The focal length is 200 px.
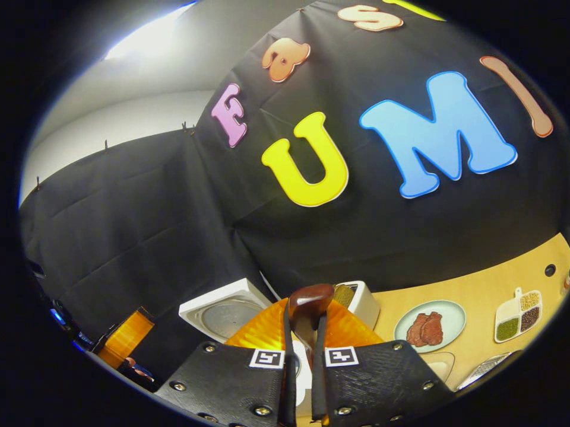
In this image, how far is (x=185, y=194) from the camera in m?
0.97

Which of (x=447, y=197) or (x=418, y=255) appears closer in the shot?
(x=447, y=197)

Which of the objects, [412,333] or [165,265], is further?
[165,265]

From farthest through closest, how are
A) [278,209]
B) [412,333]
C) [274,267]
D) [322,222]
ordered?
[274,267], [278,209], [322,222], [412,333]

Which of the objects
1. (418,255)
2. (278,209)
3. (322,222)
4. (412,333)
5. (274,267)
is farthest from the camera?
(274,267)

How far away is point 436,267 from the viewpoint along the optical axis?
439mm

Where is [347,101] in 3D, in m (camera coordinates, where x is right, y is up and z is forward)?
(0.167, 0.360, 0.428)

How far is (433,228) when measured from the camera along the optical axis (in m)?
0.41

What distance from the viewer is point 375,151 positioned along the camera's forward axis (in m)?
0.45

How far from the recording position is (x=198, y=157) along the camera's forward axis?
2.936 feet

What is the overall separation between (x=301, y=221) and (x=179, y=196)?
2.474ft

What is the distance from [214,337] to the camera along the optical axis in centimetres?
38.8

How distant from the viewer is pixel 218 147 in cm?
82.2

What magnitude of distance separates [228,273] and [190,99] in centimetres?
245.0

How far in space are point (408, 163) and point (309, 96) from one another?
0.38 meters

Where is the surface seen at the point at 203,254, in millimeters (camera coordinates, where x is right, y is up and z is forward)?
(-470, -259, 995)

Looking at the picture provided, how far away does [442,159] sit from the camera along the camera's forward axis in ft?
1.08

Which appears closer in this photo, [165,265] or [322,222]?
[322,222]

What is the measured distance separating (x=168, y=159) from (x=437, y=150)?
1.27m

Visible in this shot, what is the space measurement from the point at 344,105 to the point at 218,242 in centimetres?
89.9

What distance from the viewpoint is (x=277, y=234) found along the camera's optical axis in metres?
0.81

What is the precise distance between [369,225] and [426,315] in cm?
37.4

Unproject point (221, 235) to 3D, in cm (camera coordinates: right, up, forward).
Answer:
(-33.3, -12.6, 94.5)
